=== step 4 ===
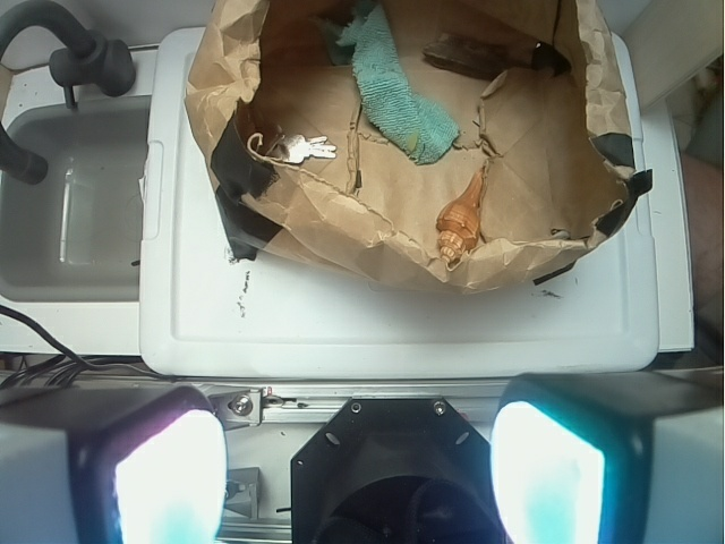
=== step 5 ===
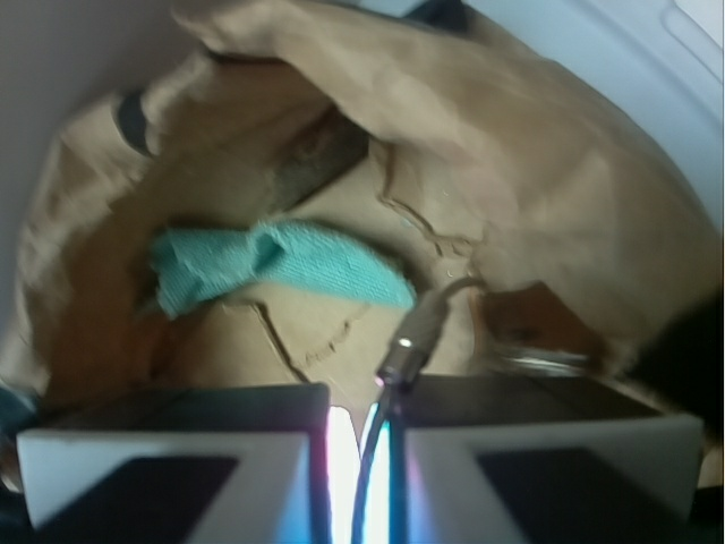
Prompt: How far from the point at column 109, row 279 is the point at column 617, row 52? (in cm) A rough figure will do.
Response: 22 cm.

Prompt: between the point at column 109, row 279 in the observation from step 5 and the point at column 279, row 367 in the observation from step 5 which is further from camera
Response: The point at column 279, row 367 in the observation from step 5.

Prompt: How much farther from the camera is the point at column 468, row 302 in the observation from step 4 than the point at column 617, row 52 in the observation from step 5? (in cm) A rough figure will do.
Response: 16 cm.

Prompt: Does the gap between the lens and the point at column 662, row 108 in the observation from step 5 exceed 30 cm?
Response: Nope.

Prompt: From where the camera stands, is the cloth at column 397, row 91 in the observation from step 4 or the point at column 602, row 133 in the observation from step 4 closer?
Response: The point at column 602, row 133 in the observation from step 4.

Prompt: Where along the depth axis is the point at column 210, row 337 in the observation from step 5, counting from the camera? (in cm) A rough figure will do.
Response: 22 cm.

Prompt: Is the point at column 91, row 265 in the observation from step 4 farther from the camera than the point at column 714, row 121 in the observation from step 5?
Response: Yep.

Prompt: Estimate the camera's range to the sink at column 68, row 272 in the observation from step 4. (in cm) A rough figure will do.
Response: 31 cm.

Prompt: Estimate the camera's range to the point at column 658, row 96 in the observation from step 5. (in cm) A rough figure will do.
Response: 13 cm.

